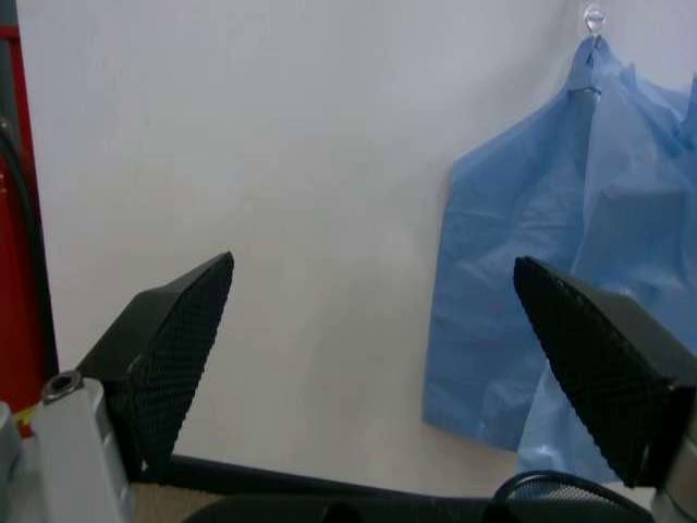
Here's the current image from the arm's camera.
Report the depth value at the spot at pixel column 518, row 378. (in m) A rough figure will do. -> approx. 0.53 metres
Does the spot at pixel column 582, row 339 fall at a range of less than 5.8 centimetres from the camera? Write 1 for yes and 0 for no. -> 0
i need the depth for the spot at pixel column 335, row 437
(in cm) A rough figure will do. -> approx. 62 centimetres
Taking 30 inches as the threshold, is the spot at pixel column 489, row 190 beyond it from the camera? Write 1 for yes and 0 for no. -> 0
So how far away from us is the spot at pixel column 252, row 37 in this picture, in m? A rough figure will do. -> approx. 0.49 metres
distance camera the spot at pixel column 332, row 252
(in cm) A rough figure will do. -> approx. 55 centimetres
